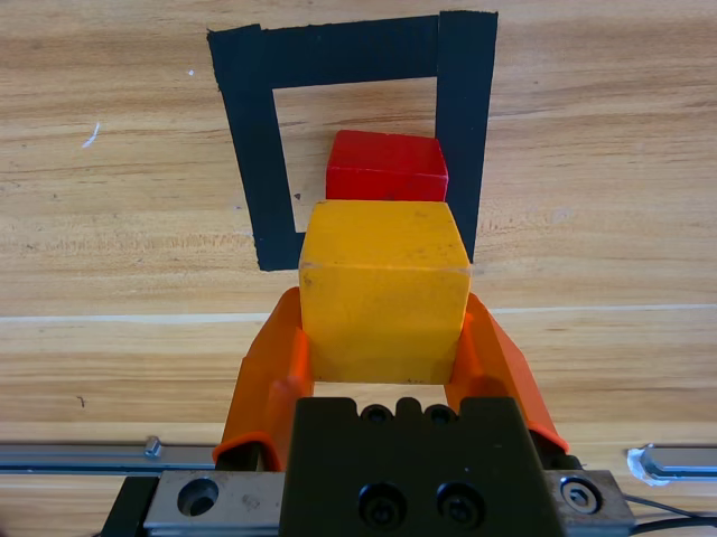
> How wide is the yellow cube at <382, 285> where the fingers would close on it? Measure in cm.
4.2
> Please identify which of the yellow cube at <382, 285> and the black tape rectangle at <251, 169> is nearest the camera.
yellow cube
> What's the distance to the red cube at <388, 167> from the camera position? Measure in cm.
14.4
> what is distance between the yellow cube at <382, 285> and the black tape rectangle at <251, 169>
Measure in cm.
10.3
